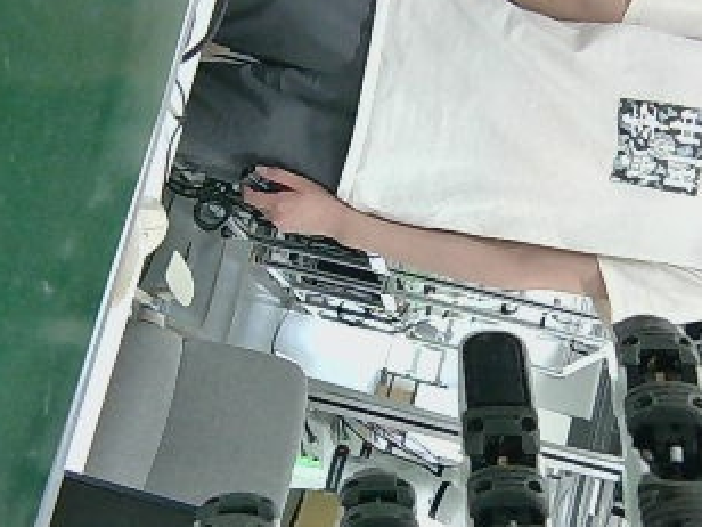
Operator: I'd like to know which is nearer the camera: the surface at [687, 505] or the surface at [582, 35]. Use a full sentence.
Robot: Measured from the camera, the closer of the surface at [687, 505] and the surface at [582, 35] is the surface at [687, 505].
Operator: Report the depth value at the surface at [602, 85]. Use a full sentence.
Robot: From the lens, the surface at [602, 85] is about 1.30 metres away.
Operator: How far is the surface at [623, 300] away from the surface at [687, 505]? Use a full sentence.
Robot: Measured in 3D, the distance from the surface at [623, 300] to the surface at [687, 505] is 1.21 metres.
Operator: is the surface at [675, 238] nearer to camera compared to the surface at [17, 391]
True or false?
Robot: False
Operator: depth from camera for the surface at [623, 300]
Use a full sentence.
Robot: Seen from the camera, the surface at [623, 300] lies at a depth of 1.35 metres.
